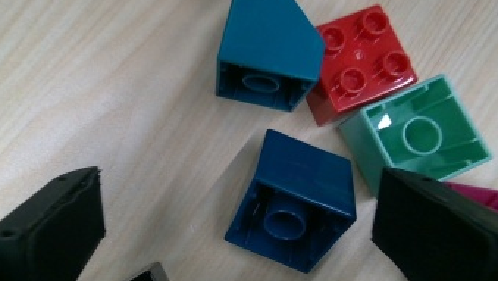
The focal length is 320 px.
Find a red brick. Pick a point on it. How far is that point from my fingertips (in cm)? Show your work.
Where the fingertips would meet: pixel (238, 187), depth: about 11.4 cm
Red brick: pixel (360, 59), depth: about 11.2 cm
Ahead = object depth - fingertip depth = 11.2 - 11.4 = -0.2 cm
Right of the fingertips: about 4.3 cm
Down from the fingertips: about -4.5 cm
Total distance = sqrt(ahead^2 + right^2 + down^2) = sqrt((-0.2)^2 + 4.3^2 + (-4.5)^2) = 6.2 cm
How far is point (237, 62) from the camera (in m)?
0.098
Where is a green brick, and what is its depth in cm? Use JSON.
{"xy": [417, 134], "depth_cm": 10.9}
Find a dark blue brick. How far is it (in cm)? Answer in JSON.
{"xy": [294, 203], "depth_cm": 10.0}
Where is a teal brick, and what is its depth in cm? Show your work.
Position in the image: (268, 49)
Edge pixels: (223, 36), (322, 59)
Size in pixels = sqrt((322 - 223)^2 + (59 - 36)^2) = 102 px
Actual size: about 3.1 cm
Distance = focal length * actual size / size in pixels = 320 * 3.1 / 102 = 9.7 cm
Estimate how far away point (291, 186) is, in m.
0.095
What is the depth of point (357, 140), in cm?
11.3
